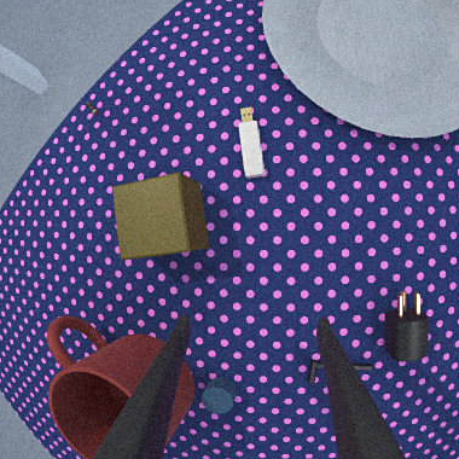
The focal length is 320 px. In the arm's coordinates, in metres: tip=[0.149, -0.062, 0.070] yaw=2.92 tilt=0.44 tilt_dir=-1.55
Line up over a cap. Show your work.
Cap: pixel (219, 395)
Going straight down, the gripper lands at: (267, 292)
Gap right in the picture ≈ -0.032 m
Gap up in the picture ≈ -0.078 m
Picture right, in the arm's axes = (cos(yaw), sin(yaw)) = (cos(2.92), sin(2.92)) = (-0.976, 0.220)
Picture up, in the arm's axes = (-sin(yaw), cos(yaw)) = (-0.220, -0.976)
Move = gap right × picture right + gap up × picture up = -0.032 × (-0.976, 0.220) + (-0.078) × (-0.220, -0.976) = (0.048, 0.069) m
Target = tip + move = (0.149, -0.062) + (0.048, 0.069) = (0.197, 0.007) m
Distance to move = √(0.048² + 0.069²) = 0.084 m
Lined up before moving (within 0.02 m)? 0.084 ≥ 0.02, so no
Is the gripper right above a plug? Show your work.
Plug: pixel (250, 145)
Going straight down, the gripper lands at: (267, 292)
Gap right in the picture ≈ -0.014 m
Gap up in the picture ≈ 0.107 m
Picture right, in the arm's axes = (cos(yaw), sin(yaw)) = (cos(2.92), sin(2.92)) = (-0.976, 0.220)
Picture up, in the arm's axes = (-sin(yaw), cos(yaw)) = (-0.220, -0.976)
Move = gap right × picture right + gap up × picture up = -0.014 × (-0.976, 0.220) + 0.107 × (-0.220, -0.976) = (-0.010, -0.108) m
Target = tip + move = (0.149, -0.062) + (-0.010, -0.108) = (0.139, -0.170) m
Distance to move = √((-0.010)² + (-0.108)²) = 0.108 m
Lined up (within 0.02 m)? 0.108 ≥ 0.02, so no
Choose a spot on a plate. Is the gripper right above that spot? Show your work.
Plate: pixel (381, 39)
Going straight down, the gripper lands at: (267, 292)
Gap right in the picture ≈ 0.094 m
Gap up in the picture ≈ 0.205 m
Picture right, in the arm's axes = (cos(yaw), sin(yaw)) = (cos(2.92), sin(2.92)) = (-0.976, 0.220)
Picture up, in the arm's axes = (-sin(yaw), cos(yaw)) = (-0.220, -0.976)
Move = gap right × picture right + gap up × picture up = 0.094 × (-0.976, 0.220) + 0.205 × (-0.220, -0.976) = (-0.137, -0.179) m
Target = tip + move = (0.149, -0.062) + (-0.137, -0.179) = (0.012, -0.241) m
Distance to move = √((-0.137)² + (-0.179)²) = 0.225 m
Lined up (within 0.02 m)? 0.225 ≥ 0.02, so no
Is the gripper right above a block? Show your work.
Block: pixel (160, 216)
Going straight down, the gripper lands at: (267, 292)
Gap right in the picture ≈ -0.064 m
Gap up in the picture ≈ 0.052 m
Picture right, in the arm's axes = (cos(yaw), sin(yaw)) = (cos(2.92), sin(2.92)) = (-0.976, 0.220)
Picture up, in the arm's axes = (-sin(yaw), cos(yaw)) = (-0.220, -0.976)
Move = gap right × picture right + gap up × picture up = -0.064 × (-0.976, 0.220) + 0.052 × (-0.220, -0.976) = (0.051, -0.065) m
Target = tip + move = (0.149, -0.062) + (0.051, -0.065) = (0.200, -0.127) m
Distance to move = √(0.051² + (-0.065)²) = 0.083 m
Lined up (within 0.02 m)? 0.083 ≥ 0.02, so no
